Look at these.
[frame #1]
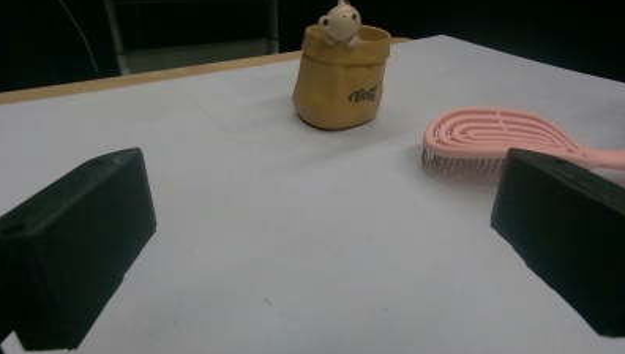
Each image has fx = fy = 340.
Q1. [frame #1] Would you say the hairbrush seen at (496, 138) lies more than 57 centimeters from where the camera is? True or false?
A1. false

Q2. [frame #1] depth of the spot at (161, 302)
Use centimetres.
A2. 15.9

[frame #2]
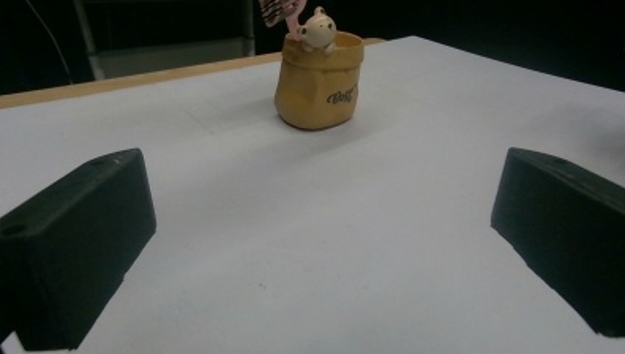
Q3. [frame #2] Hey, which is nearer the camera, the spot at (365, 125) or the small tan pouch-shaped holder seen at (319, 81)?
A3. small tan pouch-shaped holder seen at (319, 81)

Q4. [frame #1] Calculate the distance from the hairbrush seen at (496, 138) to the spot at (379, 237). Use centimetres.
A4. 12.5

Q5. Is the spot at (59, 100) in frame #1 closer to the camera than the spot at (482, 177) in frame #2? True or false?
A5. false

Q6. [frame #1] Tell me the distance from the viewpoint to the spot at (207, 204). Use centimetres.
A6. 22.0

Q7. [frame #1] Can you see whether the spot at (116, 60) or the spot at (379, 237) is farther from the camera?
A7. spot at (116, 60)

